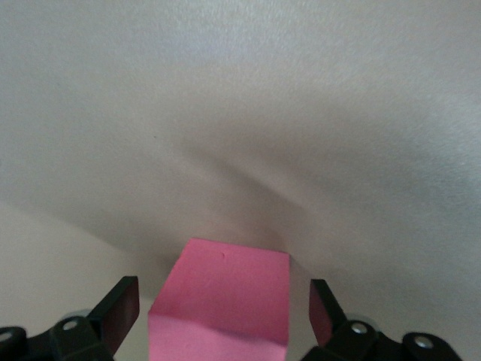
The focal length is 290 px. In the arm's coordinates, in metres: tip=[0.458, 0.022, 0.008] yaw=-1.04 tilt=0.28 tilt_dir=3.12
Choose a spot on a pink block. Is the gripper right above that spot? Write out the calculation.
Pink block: pixel (219, 308)
Spot straight below the gripper: (224, 293)
Gap right in the image ≈ 0.006 m
Gap up in the image ≈ 0.018 m, ignoring height (the point only appears below the landing spot because of the viewpoint)
Image right, in the arm's axes = (cos(yaw), sin(yaw)) = (cos(-1.04), sin(-1.04)) = (0.506, -0.862)
Image up, in the arm's axes = (-sin(yaw), cos(yaw)) = (0.862, 0.506)
Move = gap right × image right + gap up × image up = 0.006 × (0.506, -0.862) + 0.018 × (0.862, 0.506) = (0.019, 0.004) m
Goal = tip + move = (0.458, 0.022) + (0.019, 0.004) = (0.477, 0.026) m
Distance to move = √(0.019² + 0.004²) = 0.019 m
Lined up (within 0.02 m)? 0.019 < 0.02, so yes
